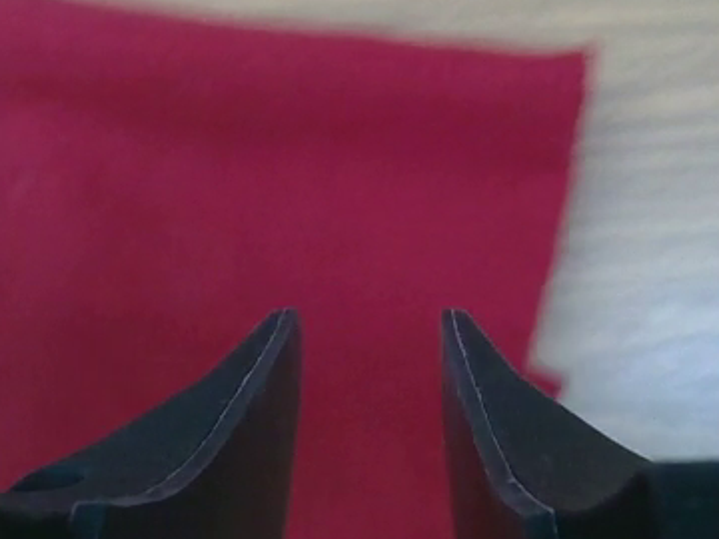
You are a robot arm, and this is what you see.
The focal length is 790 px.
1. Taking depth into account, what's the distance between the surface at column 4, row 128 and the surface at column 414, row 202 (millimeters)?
Estimated: 139 millimeters.
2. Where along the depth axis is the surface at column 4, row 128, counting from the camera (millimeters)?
Looks like 262 millimeters.
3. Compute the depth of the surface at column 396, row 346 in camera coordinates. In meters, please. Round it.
0.23 meters, roughly.
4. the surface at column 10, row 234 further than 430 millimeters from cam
nope
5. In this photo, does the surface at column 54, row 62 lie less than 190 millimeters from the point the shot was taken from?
nope
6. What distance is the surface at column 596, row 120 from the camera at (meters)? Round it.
0.24 meters, roughly.
